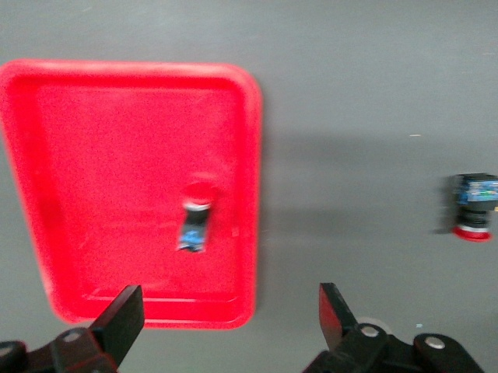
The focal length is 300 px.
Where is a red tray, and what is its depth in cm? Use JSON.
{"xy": [110, 141], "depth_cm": 34.3}
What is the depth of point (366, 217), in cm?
38.0
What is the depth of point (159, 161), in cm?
35.2
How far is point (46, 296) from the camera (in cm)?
42.4
